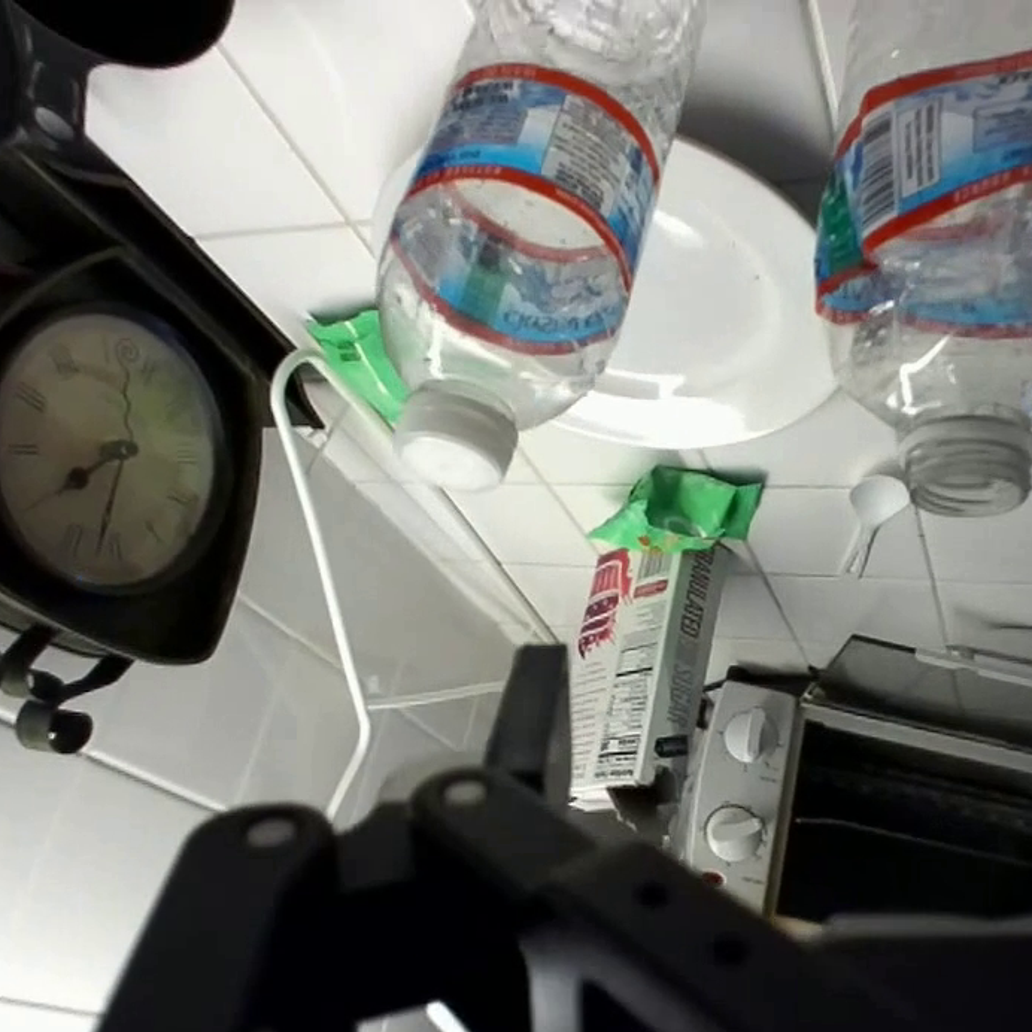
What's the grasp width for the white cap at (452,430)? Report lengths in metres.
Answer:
Approximately 0.027 metres.
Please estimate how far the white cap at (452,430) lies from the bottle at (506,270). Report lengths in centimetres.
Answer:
Approximately 4.1 centimetres.
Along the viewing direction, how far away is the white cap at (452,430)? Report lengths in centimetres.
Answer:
Approximately 25.4 centimetres.
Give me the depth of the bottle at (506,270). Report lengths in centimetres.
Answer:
Approximately 26.1 centimetres.
